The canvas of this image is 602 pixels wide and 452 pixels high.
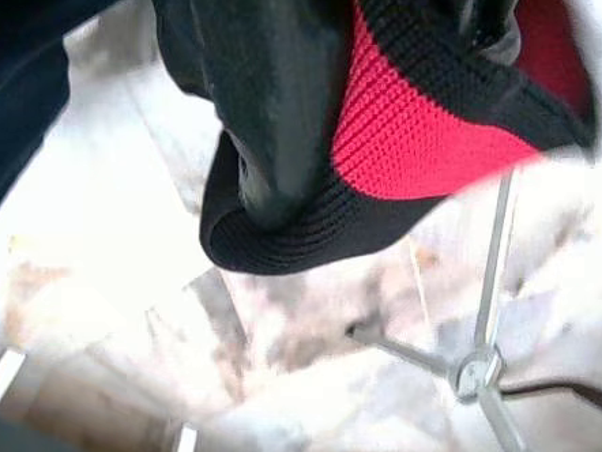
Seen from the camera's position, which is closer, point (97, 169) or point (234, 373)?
point (97, 169)

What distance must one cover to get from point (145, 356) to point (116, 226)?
0.308 meters

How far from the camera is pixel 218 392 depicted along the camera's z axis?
1.157m

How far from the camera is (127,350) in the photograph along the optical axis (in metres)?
1.096

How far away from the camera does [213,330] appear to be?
1.067 m

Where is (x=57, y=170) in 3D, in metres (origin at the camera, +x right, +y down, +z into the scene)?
(-0.396, -0.090, 0.895)

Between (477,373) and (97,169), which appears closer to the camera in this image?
(477,373)

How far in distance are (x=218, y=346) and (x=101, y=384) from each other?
0.934ft

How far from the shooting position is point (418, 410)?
3.906 feet

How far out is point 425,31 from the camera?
0.068 m

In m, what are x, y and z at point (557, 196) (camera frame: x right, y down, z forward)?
(0.442, -0.050, 0.932)

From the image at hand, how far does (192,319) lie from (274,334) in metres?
0.164

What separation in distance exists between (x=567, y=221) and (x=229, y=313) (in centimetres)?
64.1

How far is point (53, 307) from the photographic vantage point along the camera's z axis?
1037mm

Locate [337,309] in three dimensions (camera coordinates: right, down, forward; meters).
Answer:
(0.072, 0.162, 1.043)

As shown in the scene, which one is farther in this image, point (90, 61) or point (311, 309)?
point (311, 309)

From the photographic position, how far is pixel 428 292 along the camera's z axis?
40.34 inches

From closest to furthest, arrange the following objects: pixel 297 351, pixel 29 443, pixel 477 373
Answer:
1. pixel 477 373
2. pixel 29 443
3. pixel 297 351

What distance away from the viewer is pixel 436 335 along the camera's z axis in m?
1.080

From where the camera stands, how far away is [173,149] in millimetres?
879

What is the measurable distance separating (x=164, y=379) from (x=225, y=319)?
219 mm

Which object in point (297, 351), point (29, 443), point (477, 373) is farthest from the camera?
point (297, 351)

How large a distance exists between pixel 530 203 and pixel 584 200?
9.5 centimetres
